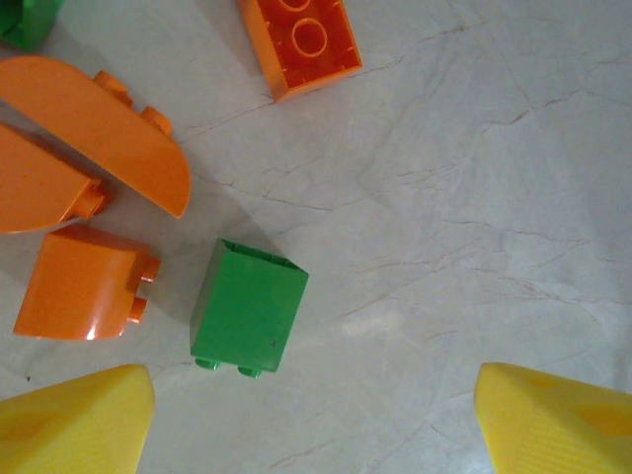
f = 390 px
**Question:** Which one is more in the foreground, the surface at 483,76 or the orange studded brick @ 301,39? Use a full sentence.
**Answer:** Of the surface at 483,76 and the orange studded brick @ 301,39, the one in front from the camera's view is the orange studded brick @ 301,39.

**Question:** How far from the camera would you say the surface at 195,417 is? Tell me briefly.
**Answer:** The surface at 195,417 sits 165 mm from the camera.

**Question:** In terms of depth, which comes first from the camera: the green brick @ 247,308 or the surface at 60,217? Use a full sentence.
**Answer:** Looking at the green brick @ 247,308 and the surface at 60,217, the camera sits closer to the surface at 60,217.

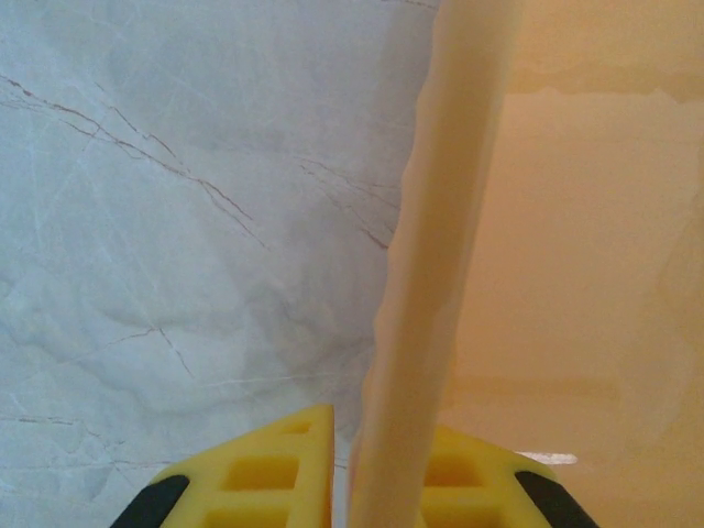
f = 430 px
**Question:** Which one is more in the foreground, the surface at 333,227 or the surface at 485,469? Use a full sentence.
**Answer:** Of the surface at 333,227 and the surface at 485,469, the one in front from the camera's view is the surface at 485,469.

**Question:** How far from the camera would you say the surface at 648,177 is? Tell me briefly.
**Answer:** The surface at 648,177 sits 115 mm from the camera.

